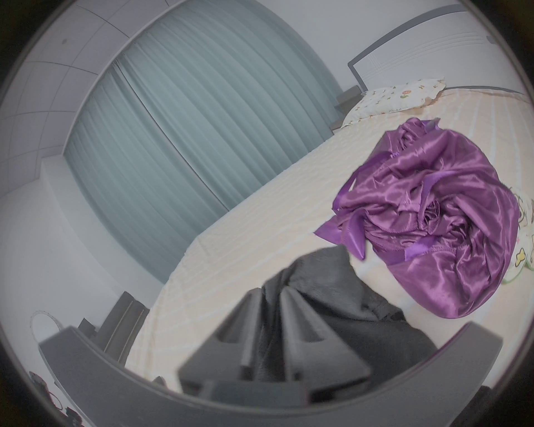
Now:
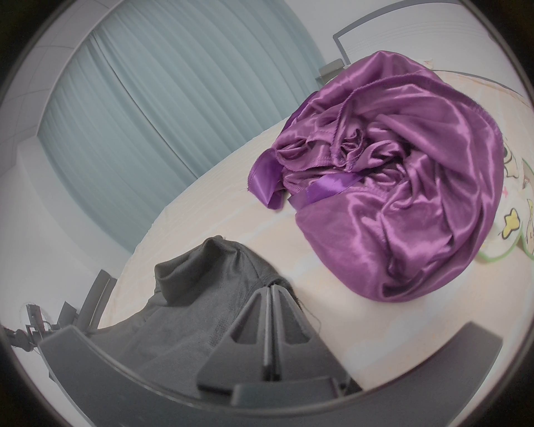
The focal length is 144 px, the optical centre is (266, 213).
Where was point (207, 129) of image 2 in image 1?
[238, 162]
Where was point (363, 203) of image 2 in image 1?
[443, 259]
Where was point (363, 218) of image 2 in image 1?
[445, 271]
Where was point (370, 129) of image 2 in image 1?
[446, 205]
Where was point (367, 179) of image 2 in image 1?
[442, 239]
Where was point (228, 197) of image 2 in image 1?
[291, 240]
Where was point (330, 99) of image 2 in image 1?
[407, 167]
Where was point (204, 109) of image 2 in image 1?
[234, 142]
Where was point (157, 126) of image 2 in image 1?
[188, 158]
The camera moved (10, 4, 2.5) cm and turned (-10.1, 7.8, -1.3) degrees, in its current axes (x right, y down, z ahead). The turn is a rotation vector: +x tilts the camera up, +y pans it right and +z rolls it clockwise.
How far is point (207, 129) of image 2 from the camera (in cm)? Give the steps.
Match in image 1: (238, 162)
Lens distortion: too large to triangulate
Estimated depth ≈ 112.6 cm
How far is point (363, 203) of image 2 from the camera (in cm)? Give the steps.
Match in image 1: (443, 259)
Lens distortion: too large to triangulate
Estimated depth ≈ 8.6 cm
